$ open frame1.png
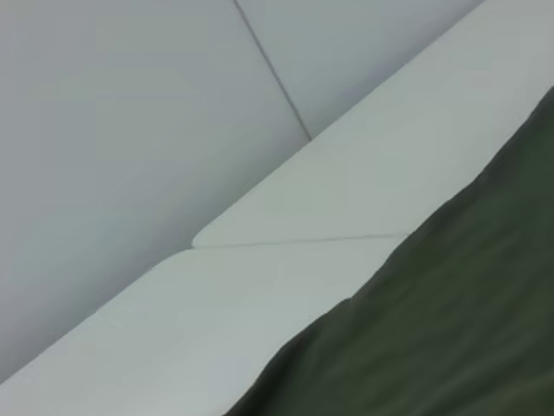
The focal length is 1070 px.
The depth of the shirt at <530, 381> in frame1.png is 453 millimetres.
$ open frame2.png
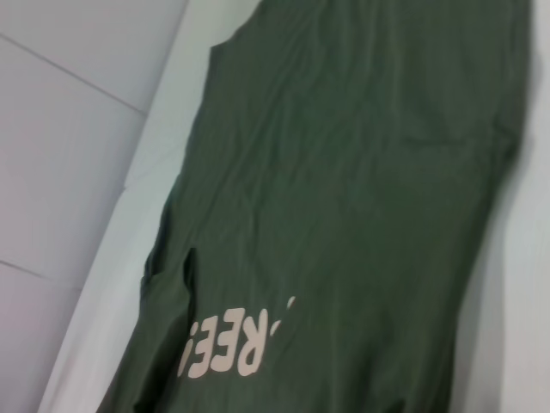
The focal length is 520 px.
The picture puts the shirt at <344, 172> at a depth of 397 millimetres.
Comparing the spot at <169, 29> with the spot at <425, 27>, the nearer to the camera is the spot at <425, 27>.
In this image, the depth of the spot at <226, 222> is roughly 539 millimetres.
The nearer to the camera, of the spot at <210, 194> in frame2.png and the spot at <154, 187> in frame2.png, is the spot at <210, 194> in frame2.png.
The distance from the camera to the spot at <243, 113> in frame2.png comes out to 629 millimetres.
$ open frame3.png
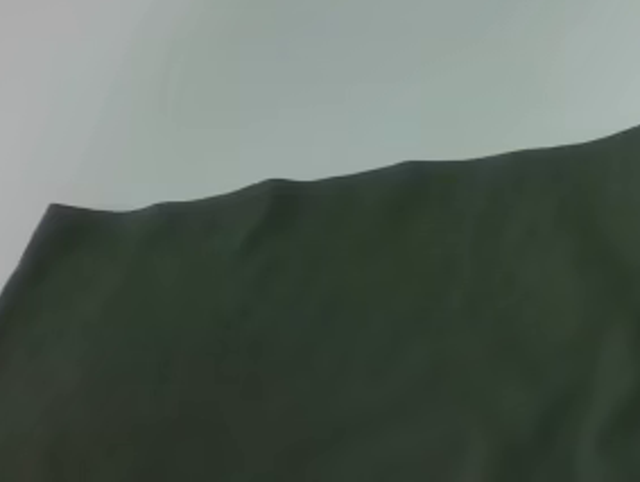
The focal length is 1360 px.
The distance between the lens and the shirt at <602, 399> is 408 millimetres.
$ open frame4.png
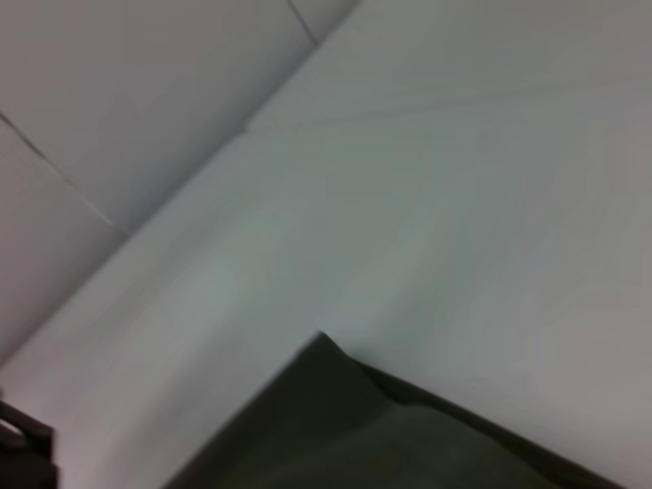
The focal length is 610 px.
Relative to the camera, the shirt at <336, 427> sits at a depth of 293 millimetres.
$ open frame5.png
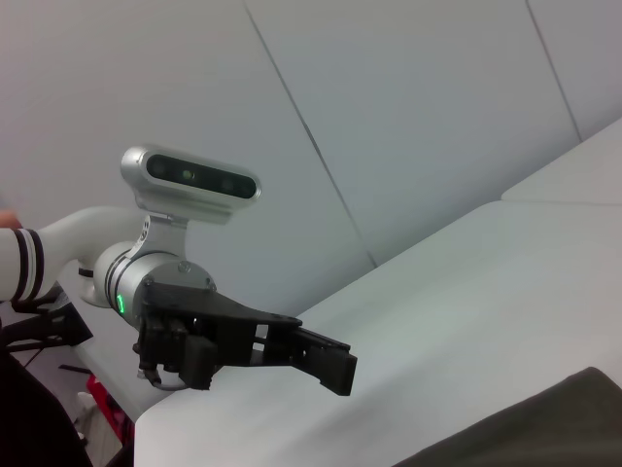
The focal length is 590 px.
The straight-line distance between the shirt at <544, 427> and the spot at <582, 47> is 755 millimetres.
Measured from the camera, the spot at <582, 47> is 936 millimetres away.
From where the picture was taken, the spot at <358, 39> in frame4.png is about 775 millimetres away.
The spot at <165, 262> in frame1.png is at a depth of 934 millimetres.
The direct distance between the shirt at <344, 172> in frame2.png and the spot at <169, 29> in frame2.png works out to 967 millimetres.
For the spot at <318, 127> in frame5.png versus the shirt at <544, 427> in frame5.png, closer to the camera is the shirt at <544, 427> in frame5.png.
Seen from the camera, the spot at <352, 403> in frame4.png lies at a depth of 298 millimetres.
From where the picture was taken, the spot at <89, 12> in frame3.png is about 890 millimetres away.
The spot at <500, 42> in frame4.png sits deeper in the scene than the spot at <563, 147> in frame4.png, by 156 millimetres.
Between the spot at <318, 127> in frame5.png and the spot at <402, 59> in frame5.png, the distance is 162 millimetres.
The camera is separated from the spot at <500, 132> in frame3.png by 551 millimetres.
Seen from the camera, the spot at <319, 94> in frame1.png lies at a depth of 1072 millimetres.
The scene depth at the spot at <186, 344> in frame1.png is 721 millimetres.
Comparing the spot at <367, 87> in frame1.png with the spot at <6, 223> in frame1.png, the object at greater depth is the spot at <367, 87> in frame1.png.
